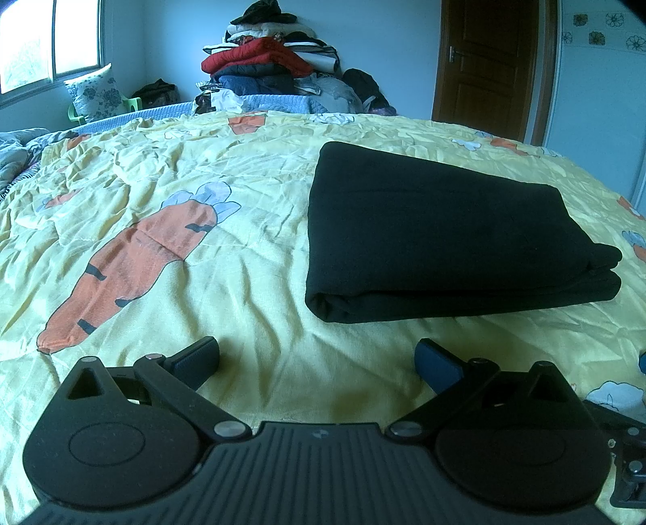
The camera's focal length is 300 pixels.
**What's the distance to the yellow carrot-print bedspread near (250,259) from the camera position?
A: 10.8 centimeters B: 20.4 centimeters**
B

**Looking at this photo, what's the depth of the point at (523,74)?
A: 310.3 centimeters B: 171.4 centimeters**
B

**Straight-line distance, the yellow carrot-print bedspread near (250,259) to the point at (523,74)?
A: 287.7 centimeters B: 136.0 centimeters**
A

